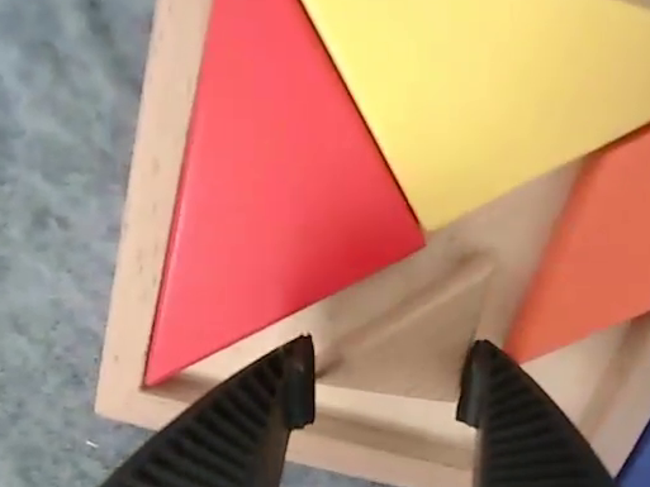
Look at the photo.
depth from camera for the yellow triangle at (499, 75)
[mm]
approx. 103 mm
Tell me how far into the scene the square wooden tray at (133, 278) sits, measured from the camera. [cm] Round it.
approx. 12 cm
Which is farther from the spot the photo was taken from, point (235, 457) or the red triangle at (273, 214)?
the red triangle at (273, 214)
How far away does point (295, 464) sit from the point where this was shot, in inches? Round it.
approx. 6 in
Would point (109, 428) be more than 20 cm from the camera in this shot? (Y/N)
N
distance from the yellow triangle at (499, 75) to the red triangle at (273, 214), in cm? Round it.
approx. 5 cm
